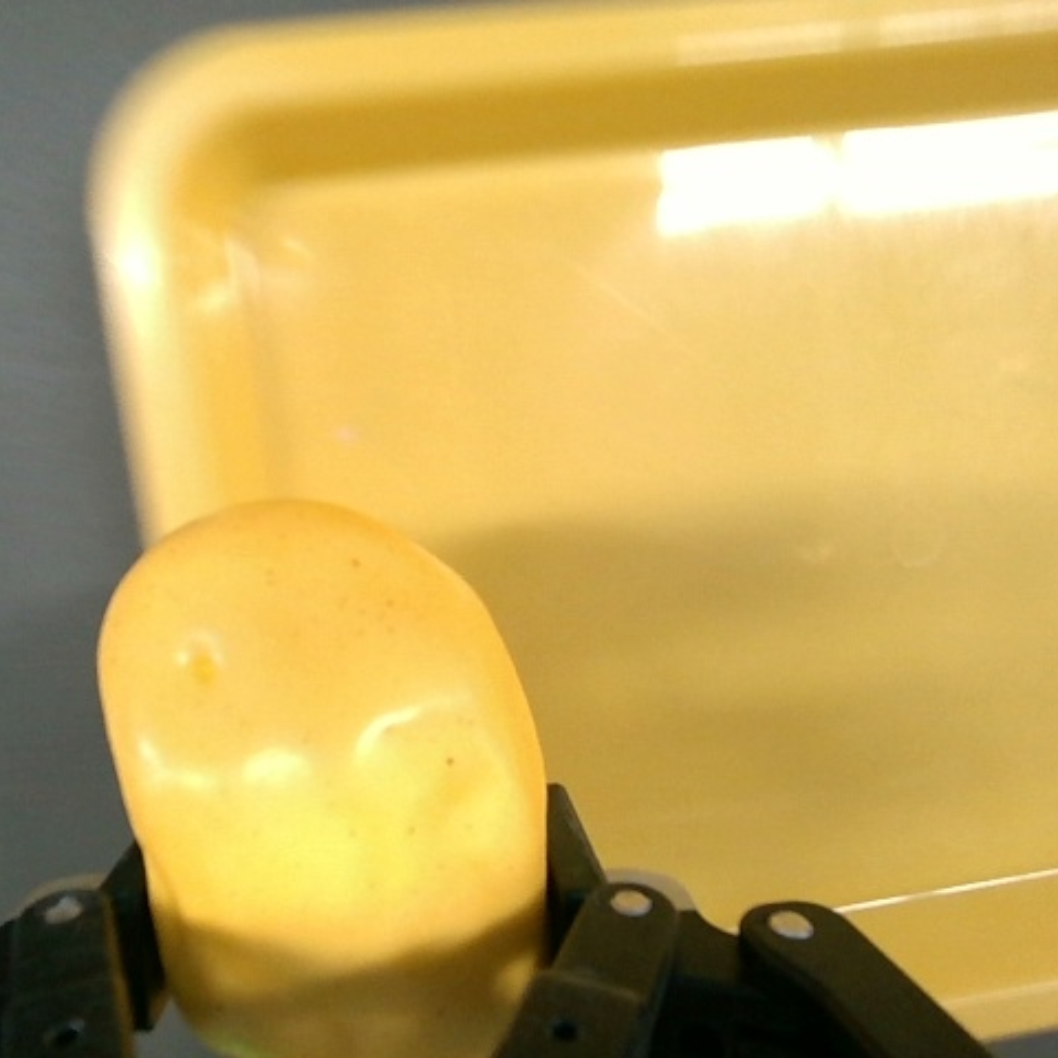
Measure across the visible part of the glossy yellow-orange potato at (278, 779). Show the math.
Real size ≈ 6.2 cm
Edges: (120, 779), (545, 779)
Size in the image = 545 − 120 = 425 px
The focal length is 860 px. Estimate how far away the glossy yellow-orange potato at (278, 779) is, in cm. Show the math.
Depth = focal length × real size ÷ size in the image = 860 × 6.2 ÷ 425 = 12.5 cm
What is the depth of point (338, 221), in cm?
20.8
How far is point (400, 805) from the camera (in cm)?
11.7
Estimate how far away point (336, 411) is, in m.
0.213
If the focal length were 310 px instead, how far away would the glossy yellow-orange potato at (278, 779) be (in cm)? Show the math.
Depth = focal length × real size ÷ size in the image = 310 × 6.2 ÷ 425 = 4.5 cm
